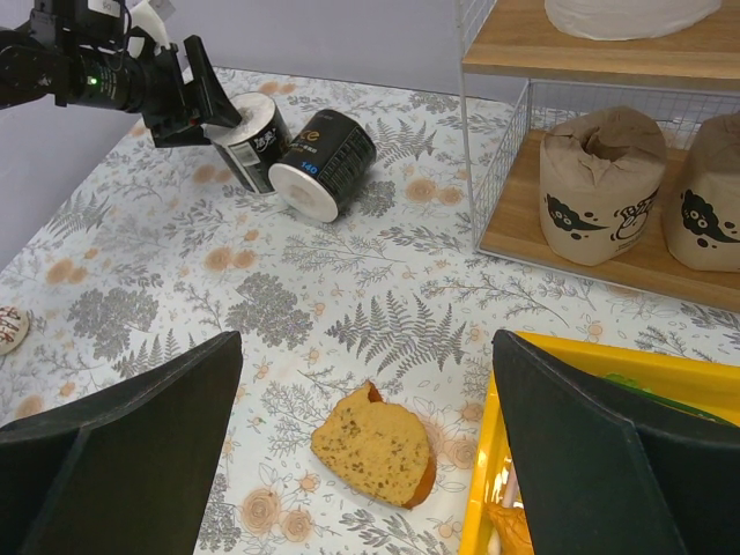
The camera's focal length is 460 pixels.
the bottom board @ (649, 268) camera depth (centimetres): 45.0
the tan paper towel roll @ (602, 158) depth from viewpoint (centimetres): 40.6
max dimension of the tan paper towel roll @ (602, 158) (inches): 5.6
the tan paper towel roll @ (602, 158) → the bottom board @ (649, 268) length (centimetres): 12.8
